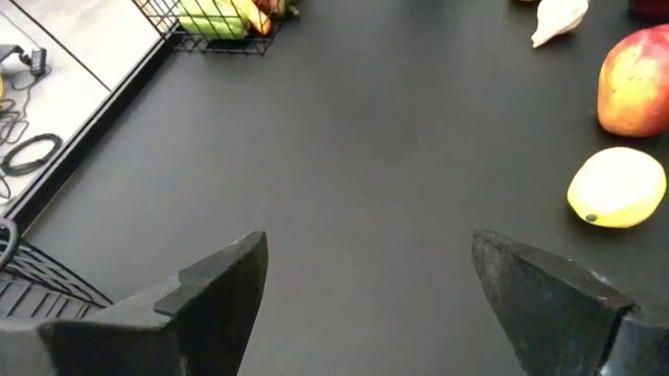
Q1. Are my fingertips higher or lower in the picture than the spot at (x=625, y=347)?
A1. The fingertips are higher in the picture.

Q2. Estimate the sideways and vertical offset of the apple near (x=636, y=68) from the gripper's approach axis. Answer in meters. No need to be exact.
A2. To line the gripper up with the apple near (x=636, y=68) in its own frame, it should move 0.22 m right and 0.06 m up.

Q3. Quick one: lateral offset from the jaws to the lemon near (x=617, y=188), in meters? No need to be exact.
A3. The lateral shift required before the jaws line up with the lemon near (x=617, y=188) is 0.19 m right.

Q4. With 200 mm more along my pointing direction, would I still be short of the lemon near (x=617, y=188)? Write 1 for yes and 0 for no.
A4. 0

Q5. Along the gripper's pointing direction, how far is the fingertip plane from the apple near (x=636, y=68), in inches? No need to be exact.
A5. For the fingertips to be even with the apple near (x=636, y=68), the arm must advance 7 in.

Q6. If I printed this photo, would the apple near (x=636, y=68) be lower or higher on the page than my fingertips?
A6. The apple near (x=636, y=68) is higher in the photo.

